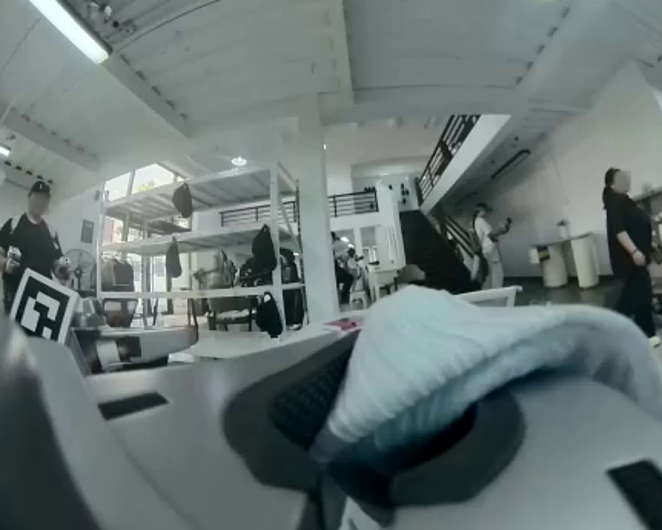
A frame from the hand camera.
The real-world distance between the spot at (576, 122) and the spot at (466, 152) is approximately 1.90m.
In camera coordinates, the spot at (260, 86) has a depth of 1.88m.
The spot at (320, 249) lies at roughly 1.94m from the camera.
